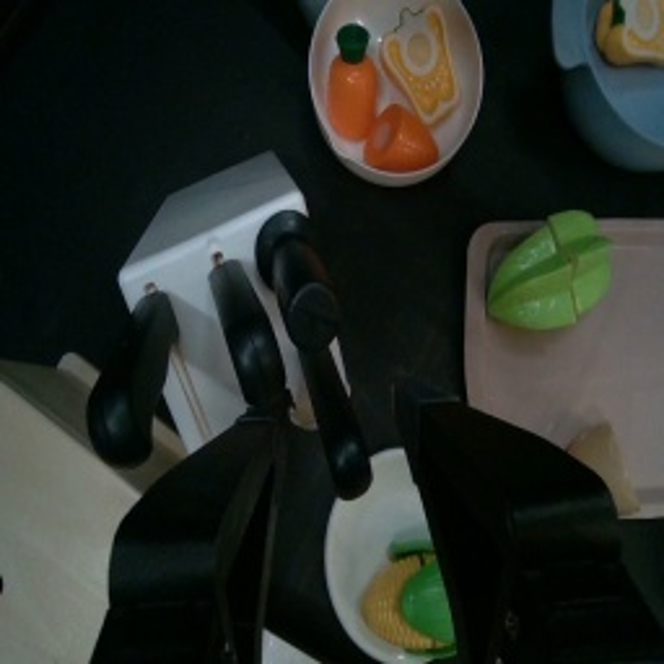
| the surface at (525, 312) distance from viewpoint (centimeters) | 25 |
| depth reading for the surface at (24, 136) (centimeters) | 29 |
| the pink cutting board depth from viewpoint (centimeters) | 27 |
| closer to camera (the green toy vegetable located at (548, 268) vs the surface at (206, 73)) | green toy vegetable located at (548, 268) |
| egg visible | no |
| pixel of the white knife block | (224, 239) |
